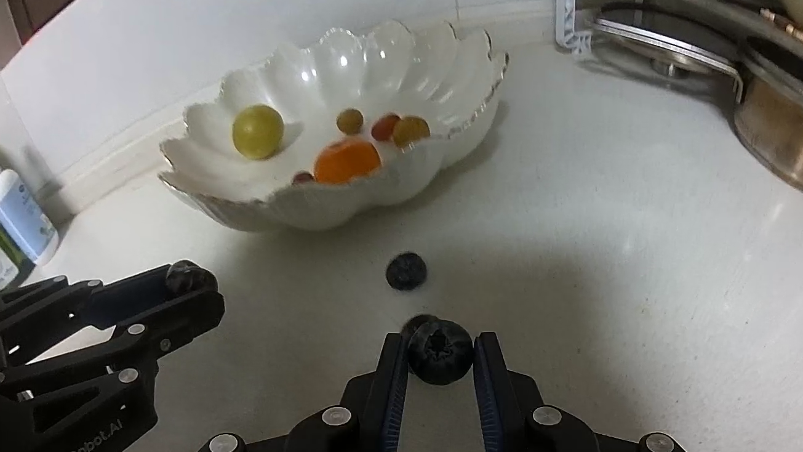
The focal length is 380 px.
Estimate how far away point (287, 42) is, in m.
0.361
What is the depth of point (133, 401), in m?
0.074
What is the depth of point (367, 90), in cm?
36.4
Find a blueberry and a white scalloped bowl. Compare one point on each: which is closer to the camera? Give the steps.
Blueberry: at (439, 351), depth ≈ 12.0 cm
White scalloped bowl: at (472, 139), depth ≈ 22.8 cm
Compare the depths: 12.0 < 22.8
Answer: blueberry
